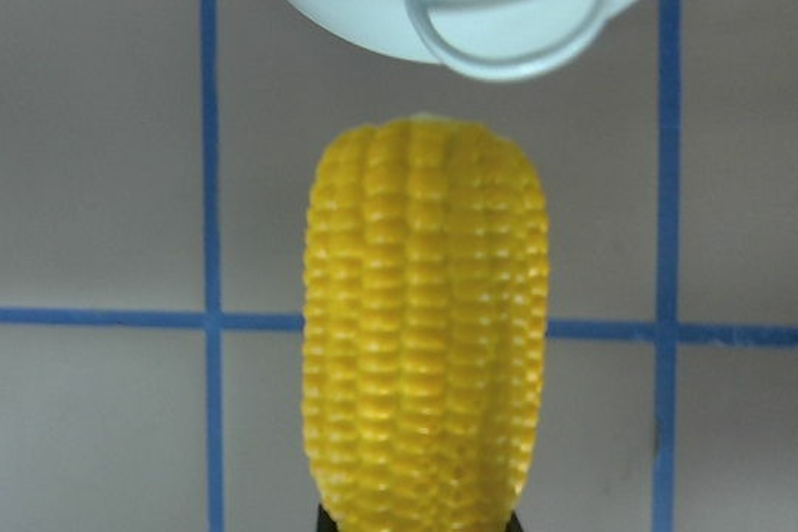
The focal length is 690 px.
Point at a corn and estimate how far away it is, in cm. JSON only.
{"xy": [425, 238], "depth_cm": 12.2}
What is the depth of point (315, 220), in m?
0.133
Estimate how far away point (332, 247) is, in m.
0.130
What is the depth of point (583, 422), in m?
0.337
